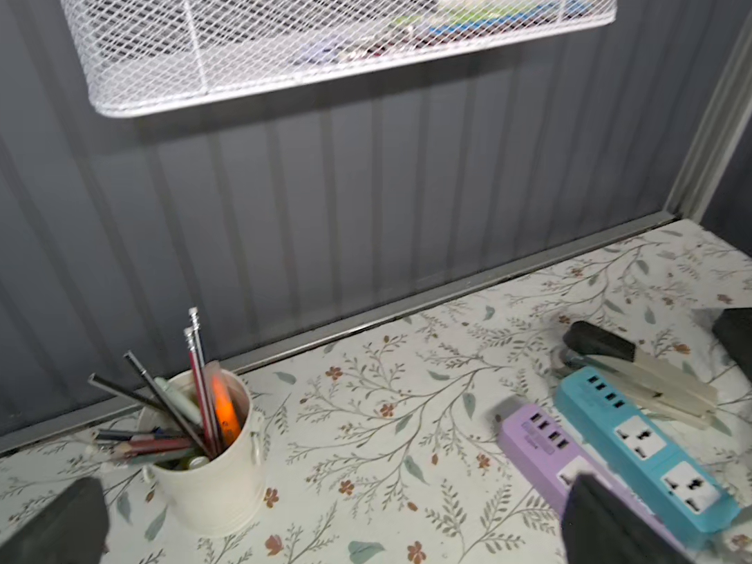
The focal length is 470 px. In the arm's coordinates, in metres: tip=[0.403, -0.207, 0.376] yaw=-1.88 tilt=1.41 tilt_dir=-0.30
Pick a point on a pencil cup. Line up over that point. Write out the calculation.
Pencil cup: at (213, 469)
Going straight down, the gripper lands: below the image
Error right in the image ≈ -0.110 m
Error up in the image ≈ 0.148 m
Image right, in the arm's axes = (cos(yaw), sin(yaw)) = (cos(-1.88), sin(-1.88)) = (-0.304, -0.953)
Image up, in the arm's axes = (-sin(yaw), cos(yaw)) = (0.953, -0.304)
Move = error right × image right + error up × image up = -0.110 × (-0.304, -0.953) + 0.148 × (0.953, -0.304) = (0.174, 0.060) m
New position = tip + move = (0.403, -0.207) + (0.174, 0.060) = (0.577, -0.147) m
Distance to move = √(0.174² + 0.060²) = 0.184 m
Lined up already (within 0.02 m)? 0.184 ≥ 0.02, so no
